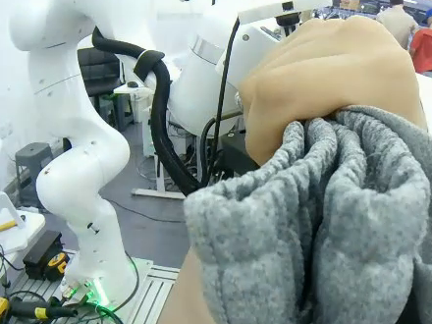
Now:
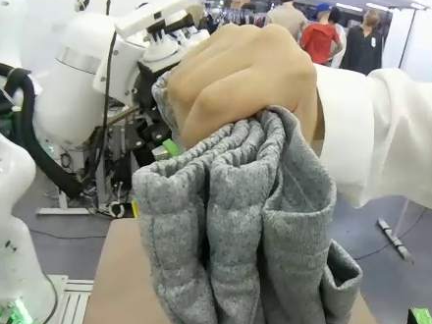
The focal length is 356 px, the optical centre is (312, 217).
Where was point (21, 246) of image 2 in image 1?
[105, 229]
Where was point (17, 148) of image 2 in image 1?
[112, 132]
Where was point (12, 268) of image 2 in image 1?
[93, 249]
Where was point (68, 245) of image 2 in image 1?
[161, 228]
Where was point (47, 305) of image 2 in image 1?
[126, 289]
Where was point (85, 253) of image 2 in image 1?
[178, 237]
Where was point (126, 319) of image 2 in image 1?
[206, 316]
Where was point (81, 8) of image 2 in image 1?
out of view
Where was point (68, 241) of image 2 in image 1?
[161, 223]
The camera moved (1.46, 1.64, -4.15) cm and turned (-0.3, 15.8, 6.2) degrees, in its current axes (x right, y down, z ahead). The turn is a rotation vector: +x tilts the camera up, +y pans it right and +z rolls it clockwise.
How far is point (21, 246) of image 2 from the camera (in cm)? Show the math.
In image 1: (105, 229)
Lens distortion: too large to triangulate
Depth by eye ≈ 57.6 cm
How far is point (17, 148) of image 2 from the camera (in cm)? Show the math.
In image 1: (112, 132)
Lens distortion: too large to triangulate
Depth by eye ≈ 56.1 cm
